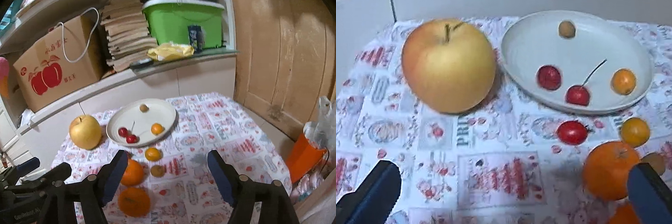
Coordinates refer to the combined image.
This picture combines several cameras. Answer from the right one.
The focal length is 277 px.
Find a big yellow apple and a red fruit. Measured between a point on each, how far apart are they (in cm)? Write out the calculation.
Big yellow apple: at (448, 65), depth ~ 22.9 cm
Red fruit: at (572, 133), depth ~ 25.1 cm
Gap in the image plane ~ 12.6 cm
Depth gap = 25.1 - 22.9 = 2.2 cm
Total distance = sqrt(gap in the image plane**2 + depth gap**2) = sqrt(12.6**2 + 2.2**2) = 12.8 cm
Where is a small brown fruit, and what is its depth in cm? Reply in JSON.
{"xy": [566, 29], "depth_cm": 37.6}
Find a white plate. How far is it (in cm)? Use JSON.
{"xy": [536, 45], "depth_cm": 36.4}
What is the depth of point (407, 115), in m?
0.27
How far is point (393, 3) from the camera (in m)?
0.38
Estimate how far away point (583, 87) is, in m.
0.29
